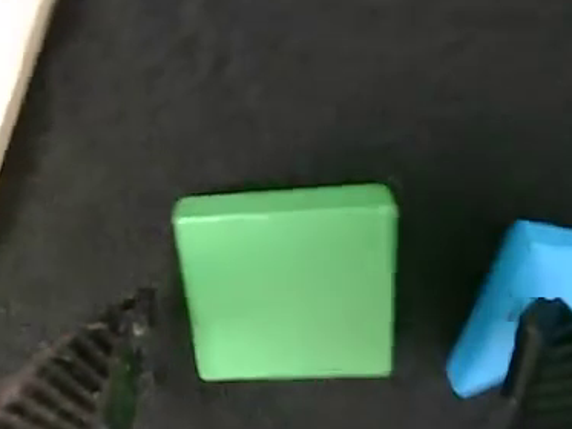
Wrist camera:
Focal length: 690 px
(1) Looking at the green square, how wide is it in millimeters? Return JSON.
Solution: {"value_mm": 36}
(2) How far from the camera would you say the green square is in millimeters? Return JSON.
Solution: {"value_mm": 118}
